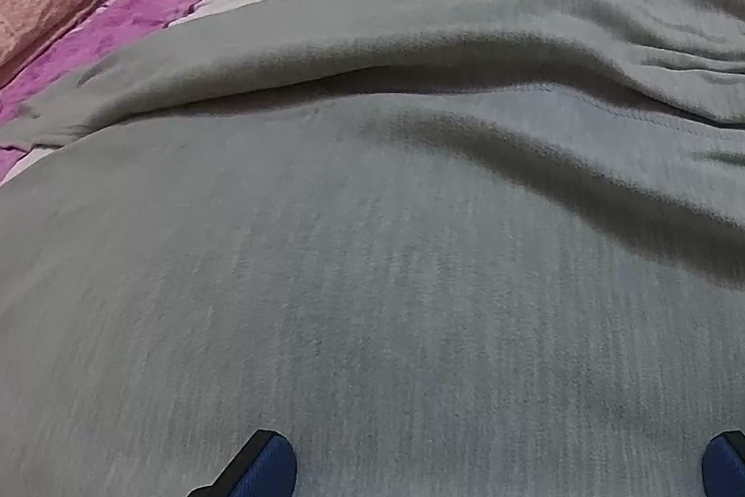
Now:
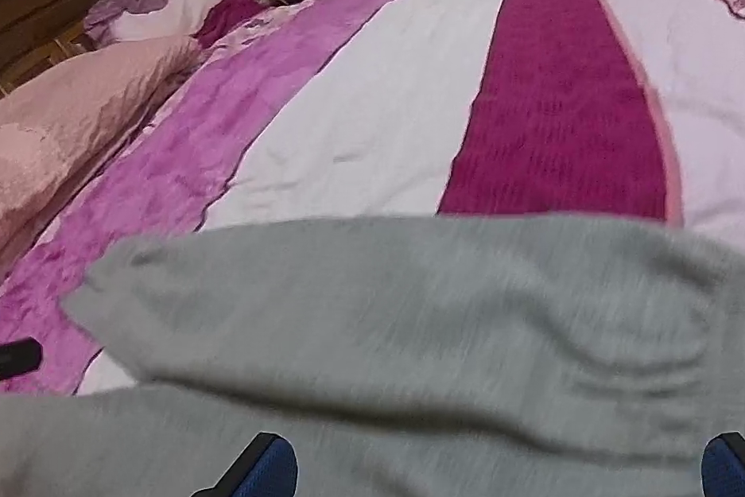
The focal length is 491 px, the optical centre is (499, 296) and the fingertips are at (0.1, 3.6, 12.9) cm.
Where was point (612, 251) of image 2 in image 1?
out of view
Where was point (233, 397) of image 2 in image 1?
[187, 107]
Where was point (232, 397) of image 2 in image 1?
[185, 108]
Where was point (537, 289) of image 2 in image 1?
out of view
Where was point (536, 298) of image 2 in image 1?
out of view
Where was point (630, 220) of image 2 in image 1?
out of view
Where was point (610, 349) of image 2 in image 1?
[677, 36]
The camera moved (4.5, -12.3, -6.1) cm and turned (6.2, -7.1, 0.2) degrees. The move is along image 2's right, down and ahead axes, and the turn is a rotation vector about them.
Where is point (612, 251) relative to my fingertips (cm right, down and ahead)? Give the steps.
Same point in image 1: out of view, so can't triangulate
Depth ≈ 29.0 cm
Right of the camera ≈ 6.9 cm
Down from the camera ≈ -2.7 cm
Offset = (right, down, depth) − fingertips = (6.9, -2.7, 29.0) − (0.1, 3.6, 12.9) = (6.8, -6.3, 16.1) cm
Is that point where the fingertips would close? no
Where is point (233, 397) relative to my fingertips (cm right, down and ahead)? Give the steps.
Same point in image 1: (187, 107)
Lens distortion: too large to triangulate
Depth ≈ 25.9 cm
Right of the camera ≈ -15.9 cm
Down from the camera ≈ 6.1 cm
Offset = (right, down, depth) − fingertips = (-15.9, 6.1, 25.9) − (0.1, 3.6, 12.9) = (-16.0, 2.5, 13.0) cm
Is that point where the fingertips would close? no
